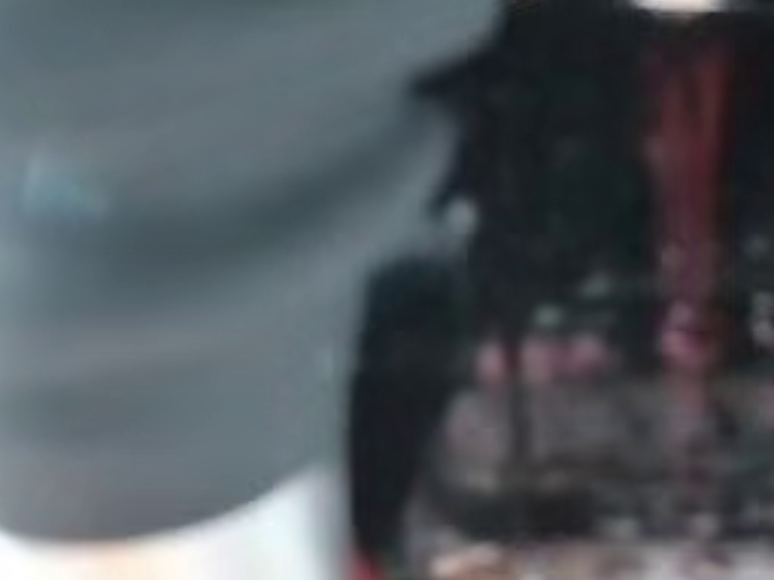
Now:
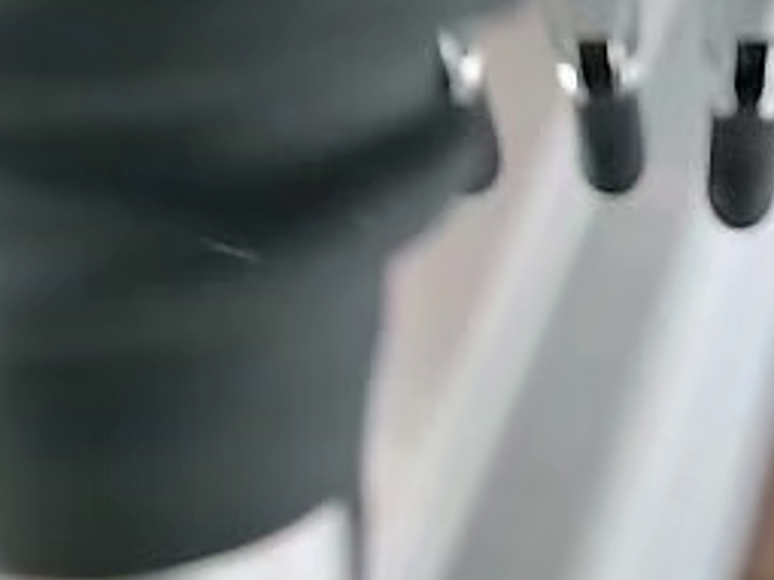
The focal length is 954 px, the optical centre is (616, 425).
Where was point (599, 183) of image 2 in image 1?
moved
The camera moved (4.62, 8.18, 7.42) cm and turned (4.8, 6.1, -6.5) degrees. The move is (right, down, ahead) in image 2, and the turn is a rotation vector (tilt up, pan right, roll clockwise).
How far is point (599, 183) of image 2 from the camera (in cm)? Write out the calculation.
Match in image 1: it moved, so can't triangulate
Depth by eye ≈ 17.2 cm
